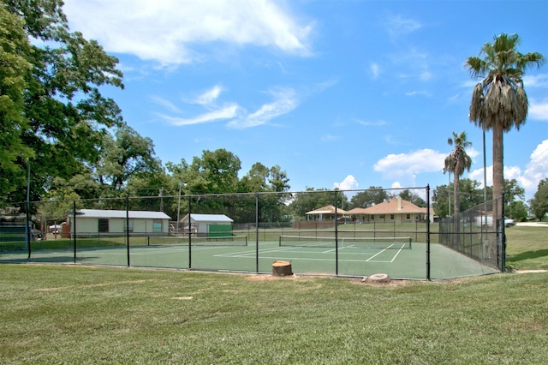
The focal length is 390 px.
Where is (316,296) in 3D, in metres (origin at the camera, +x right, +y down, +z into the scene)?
(0.93, 2.50, 8.56)

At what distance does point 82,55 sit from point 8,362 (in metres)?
25.9

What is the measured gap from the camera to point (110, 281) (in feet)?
35.8

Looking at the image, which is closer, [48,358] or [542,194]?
[48,358]

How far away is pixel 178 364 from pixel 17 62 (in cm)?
1508

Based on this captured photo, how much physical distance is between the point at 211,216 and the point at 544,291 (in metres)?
14.4

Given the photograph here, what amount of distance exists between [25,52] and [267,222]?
1420 cm

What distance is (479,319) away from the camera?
5.98m

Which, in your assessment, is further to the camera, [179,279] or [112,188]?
[112,188]

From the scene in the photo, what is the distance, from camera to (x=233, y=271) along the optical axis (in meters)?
13.2

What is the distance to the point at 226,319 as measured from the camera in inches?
262

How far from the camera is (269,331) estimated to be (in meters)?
5.73

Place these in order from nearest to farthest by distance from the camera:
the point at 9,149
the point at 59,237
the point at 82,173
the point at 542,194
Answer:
the point at 9,149
the point at 59,237
the point at 82,173
the point at 542,194

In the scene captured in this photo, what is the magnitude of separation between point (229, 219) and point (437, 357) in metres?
15.9

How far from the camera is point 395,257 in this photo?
63.6 feet

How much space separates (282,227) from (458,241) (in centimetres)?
981

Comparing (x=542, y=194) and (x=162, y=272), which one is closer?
(x=162, y=272)

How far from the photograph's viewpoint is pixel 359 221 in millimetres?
20125

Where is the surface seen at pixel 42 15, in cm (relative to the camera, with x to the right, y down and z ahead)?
(-1474, -1060, 2472)

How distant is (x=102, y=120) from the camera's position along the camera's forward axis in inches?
1064

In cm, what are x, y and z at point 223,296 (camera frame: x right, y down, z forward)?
(-111, 253, 861)

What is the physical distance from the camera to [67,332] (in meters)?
5.94

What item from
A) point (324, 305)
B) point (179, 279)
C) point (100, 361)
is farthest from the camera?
point (179, 279)
